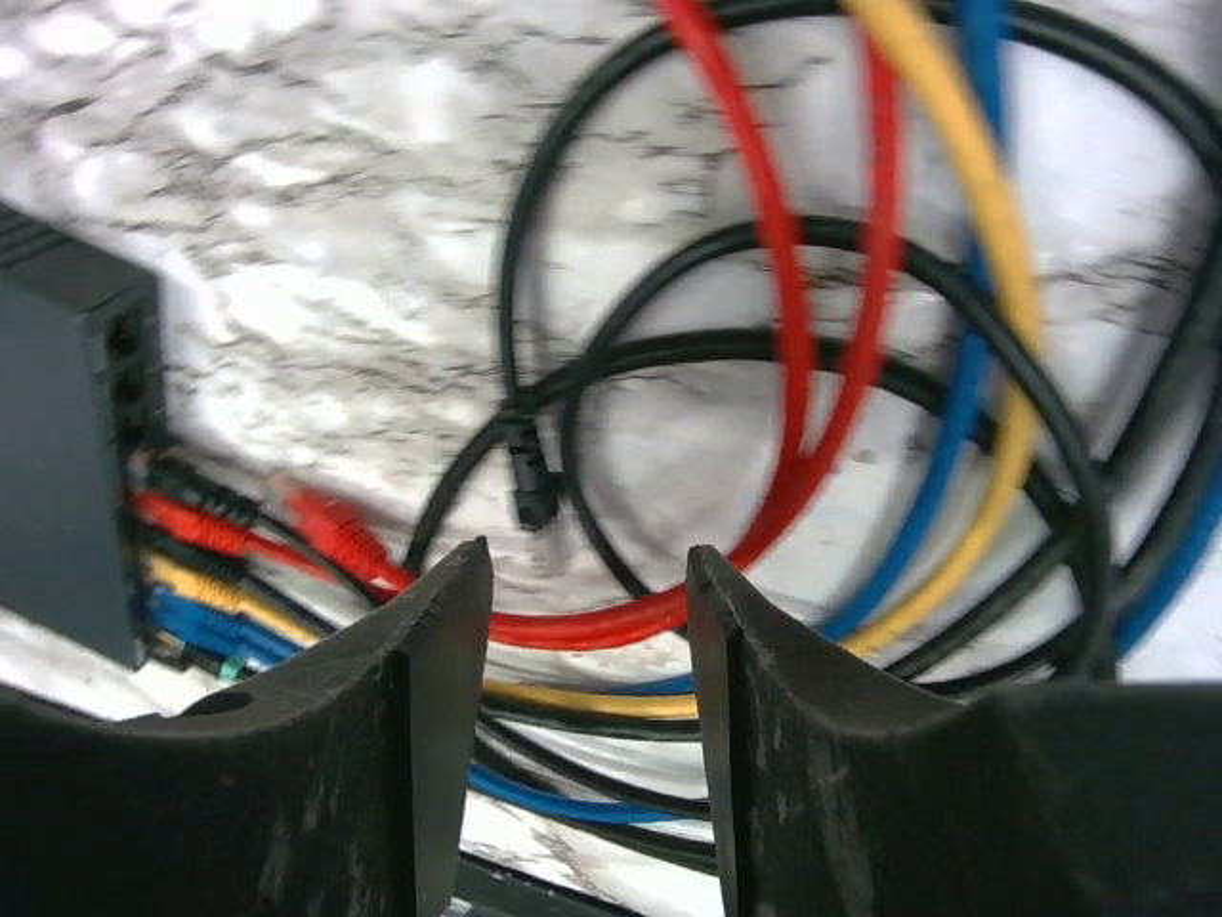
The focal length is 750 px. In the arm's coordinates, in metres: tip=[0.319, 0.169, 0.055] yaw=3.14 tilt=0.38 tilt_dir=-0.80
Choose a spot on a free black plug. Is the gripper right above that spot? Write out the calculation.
Free black plug: at (537, 488)
Where the gripper would land: (638, 452)
Gap right in the image: about -0.020 m
Gap up in the image: about -0.003 m
Image right, in the arm's axes = (cos(yaw), sin(yaw)) = (cos(3.14), sin(3.14)) = (-1.000, 0.002)
Image up, in the arm's axes = (-sin(yaw), cos(yaw)) = (-0.002, -1.000)
Move = gap right * image right + gap up * image up = -0.020 * (-1.000, 0.002) + (-0.003) * (-0.002, -1.000) = (0.020, 0.003) m
Target = tip + move = (0.319, 0.169) + (0.020, 0.003) = (0.339, 0.172) m
Distance to move = sqrt(0.020^2 + 0.003^2) = 0.02022 m
Lined up (within 0.02 m)? 0.02022 >= 0.02, so no
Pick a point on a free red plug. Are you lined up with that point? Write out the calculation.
Free red plug: at (346, 537)
Where the gripper would land: (638, 452)
Gap right in the image: about -0.082 m
Gap up in the image: about -0.034 m
Image right, in the arm's axes = (cos(yaw), sin(yaw)) = (cos(3.14), sin(3.14)) = (-1.000, 0.002)
Image up, in the arm's axes = (-sin(yaw), cos(yaw)) = (-0.002, -1.000)
Move = gap right * image right + gap up * image up = -0.082 * (-1.000, 0.002) + (-0.034) * (-0.002, -1.000) = (0.082, 0.034) m
Target = tip + move = (0.319, 0.169) + (0.082, 0.034) = (0.401, 0.203) m
Distance to move = sqrt(0.082^2 + 0.034^2) = 0.089 m
Lined up (within 0.02 m)? 0.089 >= 0.02, so no
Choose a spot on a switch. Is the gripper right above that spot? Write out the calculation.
Switch: at (67, 461)
Where the gripper would land: (638, 452)
Gap right in the image: about -0.156 m
Gap up in the image: about -0.011 m
Image right, in the arm's axes = (cos(yaw), sin(yaw)) = (cos(3.14), sin(3.14)) = (-1.000, 0.002)
Image up, in the arm's axes = (-sin(yaw), cos(yaw)) = (-0.002, -1.000)
Move = gap right * image right + gap up * image up = -0.156 * (-1.000, 0.002) + (-0.011) * (-0.002, -1.000) = (0.156, 0.011) m
Target = tip + move = (0.319, 0.169) + (0.156, 0.011) = (0.475, 0.180) m
Distance to move = sqrt(0.156^2 + 0.011^2) = 0.156 m
Lined up (within 0.02 m)? 0.156 >= 0.02, so no
